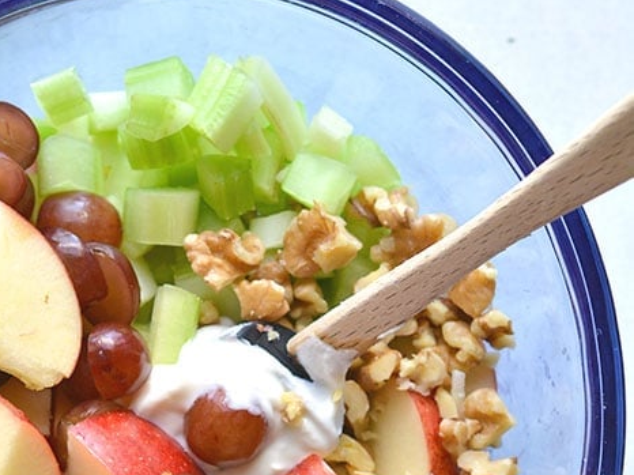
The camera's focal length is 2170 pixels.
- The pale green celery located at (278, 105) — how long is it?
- About 29 millimeters
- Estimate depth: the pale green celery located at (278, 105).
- About 603 millimeters
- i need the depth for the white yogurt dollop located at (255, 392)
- About 571 millimeters
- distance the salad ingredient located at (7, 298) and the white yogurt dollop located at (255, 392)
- About 70 millimeters
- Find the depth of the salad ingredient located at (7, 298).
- About 557 millimeters
